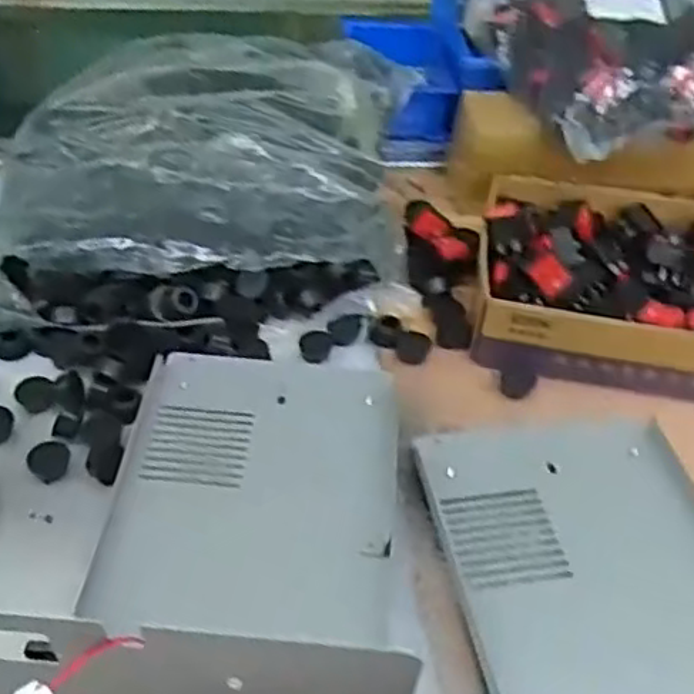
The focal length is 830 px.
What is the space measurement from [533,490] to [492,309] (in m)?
0.127

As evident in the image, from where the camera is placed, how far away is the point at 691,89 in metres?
0.643

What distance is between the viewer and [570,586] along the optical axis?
0.445 metres

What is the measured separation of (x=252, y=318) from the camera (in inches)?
22.97

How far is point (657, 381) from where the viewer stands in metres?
0.559

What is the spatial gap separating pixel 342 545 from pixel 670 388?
0.846 ft

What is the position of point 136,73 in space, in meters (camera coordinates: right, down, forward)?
(-0.168, -0.217, 0.667)

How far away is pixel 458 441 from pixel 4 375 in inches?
11.61

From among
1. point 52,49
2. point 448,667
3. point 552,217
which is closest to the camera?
point 448,667

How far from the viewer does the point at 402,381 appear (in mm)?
559

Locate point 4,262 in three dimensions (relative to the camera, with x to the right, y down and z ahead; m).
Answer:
(-0.229, -0.056, 0.554)

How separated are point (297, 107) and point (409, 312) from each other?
0.647 feet

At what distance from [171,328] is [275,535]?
188mm

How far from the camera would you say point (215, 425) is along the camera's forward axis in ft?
1.657

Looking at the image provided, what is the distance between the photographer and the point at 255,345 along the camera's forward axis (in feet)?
1.842

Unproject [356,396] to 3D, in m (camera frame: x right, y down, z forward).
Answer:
(0.006, 0.033, 0.542)

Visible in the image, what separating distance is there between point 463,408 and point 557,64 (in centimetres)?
29.4

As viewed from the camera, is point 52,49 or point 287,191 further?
point 52,49

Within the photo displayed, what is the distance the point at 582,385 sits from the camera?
22.14 inches

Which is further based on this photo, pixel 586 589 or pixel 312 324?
pixel 312 324

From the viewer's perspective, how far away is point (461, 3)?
81.8 centimetres

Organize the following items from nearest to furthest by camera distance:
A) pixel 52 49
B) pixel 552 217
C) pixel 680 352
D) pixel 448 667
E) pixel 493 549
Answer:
pixel 448 667 → pixel 493 549 → pixel 680 352 → pixel 552 217 → pixel 52 49

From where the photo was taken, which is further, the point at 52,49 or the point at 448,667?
the point at 52,49
